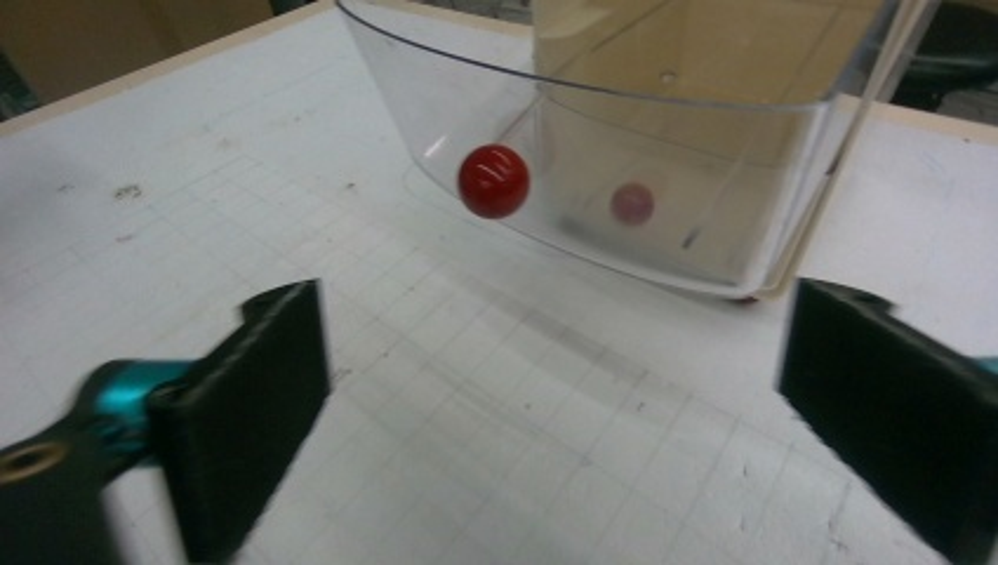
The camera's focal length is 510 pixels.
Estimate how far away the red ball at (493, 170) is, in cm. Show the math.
Real span ~ 1.7 cm
Edges: (493, 144), (493, 217)
Span in pixels = 217 - 144 = 73 px
Distance from the camera = focal length * real span / span in pixels = 510 * 1.7 / 73 = 11.9 cm
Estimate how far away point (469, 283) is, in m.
0.254
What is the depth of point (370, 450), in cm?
19.5
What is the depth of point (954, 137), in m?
0.315
